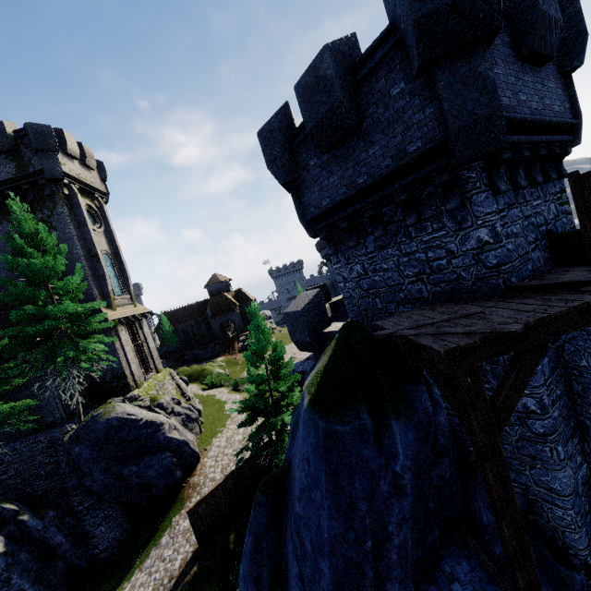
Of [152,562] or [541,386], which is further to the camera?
[152,562]

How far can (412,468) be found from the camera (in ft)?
18.6

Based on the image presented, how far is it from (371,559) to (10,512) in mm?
20681

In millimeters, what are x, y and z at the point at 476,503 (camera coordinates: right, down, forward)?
(4442, 5098, 7234)

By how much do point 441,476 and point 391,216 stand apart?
605 centimetres

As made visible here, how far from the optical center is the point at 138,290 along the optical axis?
7575 cm

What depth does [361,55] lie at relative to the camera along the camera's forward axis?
645cm

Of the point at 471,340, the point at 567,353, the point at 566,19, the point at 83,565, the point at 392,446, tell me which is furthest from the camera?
the point at 83,565

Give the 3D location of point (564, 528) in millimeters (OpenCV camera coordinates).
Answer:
(5793, 5018, 6359)

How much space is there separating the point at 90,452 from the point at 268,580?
1300cm

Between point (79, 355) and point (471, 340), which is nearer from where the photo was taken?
point (471, 340)

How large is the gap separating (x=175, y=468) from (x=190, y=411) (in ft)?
16.7

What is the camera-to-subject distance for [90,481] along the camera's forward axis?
16.8m

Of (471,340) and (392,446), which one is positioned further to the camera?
(392,446)

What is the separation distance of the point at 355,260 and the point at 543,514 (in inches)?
292

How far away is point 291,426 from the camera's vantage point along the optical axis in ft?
38.8

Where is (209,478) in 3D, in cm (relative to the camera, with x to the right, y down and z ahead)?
(-557, 1183, 1908)

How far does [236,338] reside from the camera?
5838 cm

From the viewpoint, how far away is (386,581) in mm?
5531

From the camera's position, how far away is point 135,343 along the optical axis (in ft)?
79.4

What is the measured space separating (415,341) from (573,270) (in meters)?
4.13

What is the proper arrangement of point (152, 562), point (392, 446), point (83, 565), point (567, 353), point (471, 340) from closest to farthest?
1. point (471, 340)
2. point (392, 446)
3. point (567, 353)
4. point (152, 562)
5. point (83, 565)

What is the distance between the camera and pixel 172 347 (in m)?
60.7
